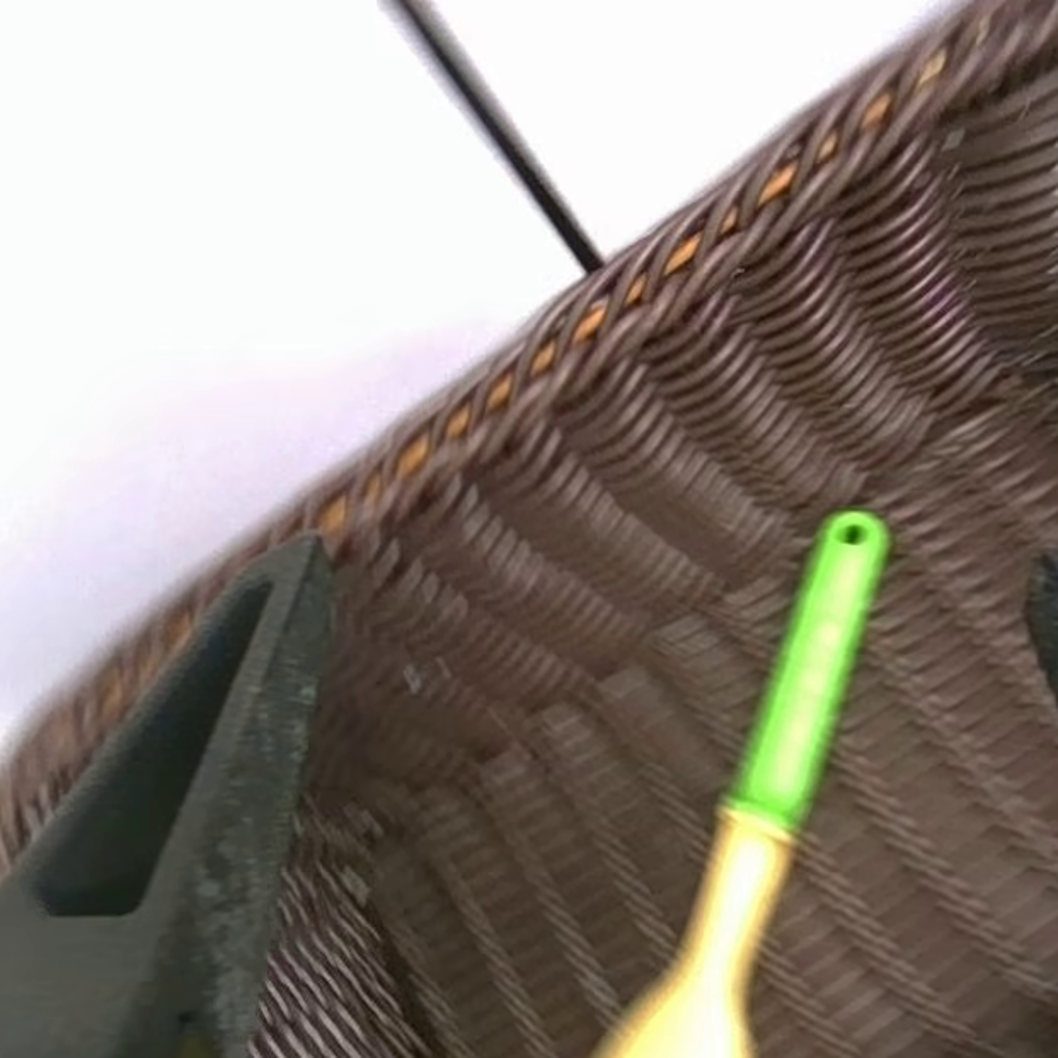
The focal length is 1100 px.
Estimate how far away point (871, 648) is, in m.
0.266
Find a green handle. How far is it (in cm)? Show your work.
Location: (779, 772)
Opposite edges: (761, 822), (868, 515)
Span in the image = √((868 - 761)² + (822 - 515)²) = 325 px
True span ≈ 7.7 cm
Distance = focal length · true span / span in the image = 1100 · 7.7 / 325 = 26.1 cm
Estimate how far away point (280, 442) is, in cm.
20.6
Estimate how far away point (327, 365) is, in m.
0.197
